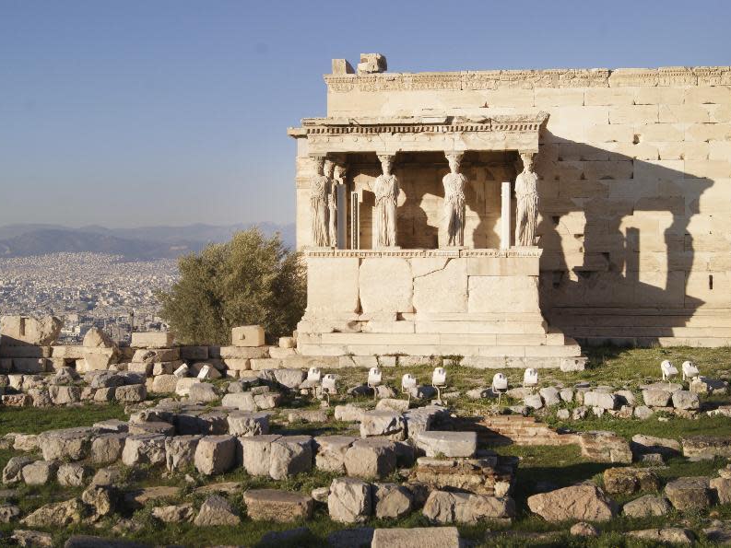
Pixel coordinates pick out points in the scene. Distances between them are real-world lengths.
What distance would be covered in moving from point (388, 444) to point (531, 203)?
1014 cm

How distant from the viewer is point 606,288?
22239mm

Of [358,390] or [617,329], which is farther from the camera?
[617,329]

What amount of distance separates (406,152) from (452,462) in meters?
11.7

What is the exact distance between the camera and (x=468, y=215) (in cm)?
2170

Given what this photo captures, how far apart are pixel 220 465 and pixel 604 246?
14716 mm

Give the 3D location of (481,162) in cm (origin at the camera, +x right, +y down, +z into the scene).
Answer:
(263, -252, 2155)

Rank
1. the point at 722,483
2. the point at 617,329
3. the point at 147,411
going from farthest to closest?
1. the point at 617,329
2. the point at 147,411
3. the point at 722,483

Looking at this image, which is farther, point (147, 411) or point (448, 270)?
point (448, 270)

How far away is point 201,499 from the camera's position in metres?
8.77

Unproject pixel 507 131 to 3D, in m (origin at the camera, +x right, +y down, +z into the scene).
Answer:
(2.84, -2.86, 19.10)

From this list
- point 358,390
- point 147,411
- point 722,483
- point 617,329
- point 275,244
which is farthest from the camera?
point 275,244

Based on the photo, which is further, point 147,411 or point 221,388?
point 221,388

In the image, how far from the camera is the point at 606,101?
73.6 feet

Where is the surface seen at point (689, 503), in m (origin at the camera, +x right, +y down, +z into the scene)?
(2.88, 2.04, 8.49)

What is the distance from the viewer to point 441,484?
29.4ft

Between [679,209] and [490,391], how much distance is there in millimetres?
9884

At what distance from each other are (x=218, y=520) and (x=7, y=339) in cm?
1210

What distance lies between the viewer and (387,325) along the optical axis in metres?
18.5

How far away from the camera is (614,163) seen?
22.3 m

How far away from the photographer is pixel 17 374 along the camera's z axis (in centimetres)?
1793

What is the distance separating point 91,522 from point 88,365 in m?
10.3

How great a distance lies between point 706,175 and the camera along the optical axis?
22.2m
